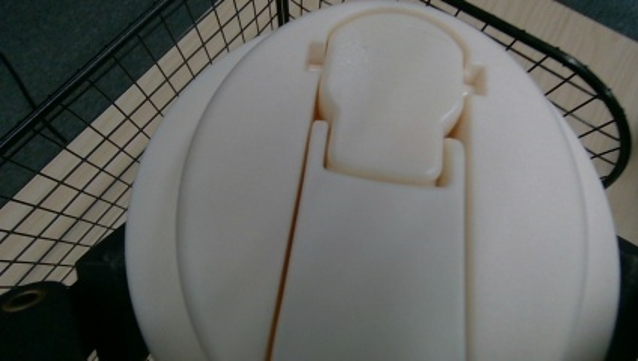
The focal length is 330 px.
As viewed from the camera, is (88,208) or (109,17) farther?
(109,17)

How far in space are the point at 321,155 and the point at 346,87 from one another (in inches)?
0.66

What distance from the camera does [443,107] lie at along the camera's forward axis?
0.07 m

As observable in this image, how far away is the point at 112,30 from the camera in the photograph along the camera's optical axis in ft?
3.59

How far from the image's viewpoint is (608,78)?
0.33m

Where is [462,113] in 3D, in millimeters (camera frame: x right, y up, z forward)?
(30, 14, 68)

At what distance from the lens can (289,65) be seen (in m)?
0.07

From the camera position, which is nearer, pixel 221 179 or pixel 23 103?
pixel 221 179

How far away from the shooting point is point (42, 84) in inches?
40.27

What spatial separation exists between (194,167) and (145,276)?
0.02 metres

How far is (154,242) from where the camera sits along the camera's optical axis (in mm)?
64

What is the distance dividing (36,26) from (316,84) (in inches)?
58.17

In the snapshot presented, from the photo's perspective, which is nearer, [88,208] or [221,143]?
[221,143]

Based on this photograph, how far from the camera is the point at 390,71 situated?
71 millimetres

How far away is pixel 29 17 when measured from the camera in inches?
43.30

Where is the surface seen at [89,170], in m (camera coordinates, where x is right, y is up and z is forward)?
(-0.194, 0.009, 0.274)

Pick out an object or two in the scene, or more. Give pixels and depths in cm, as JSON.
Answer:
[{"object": "creamy white round flip lid", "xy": [376, 196], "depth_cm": 5.9}]
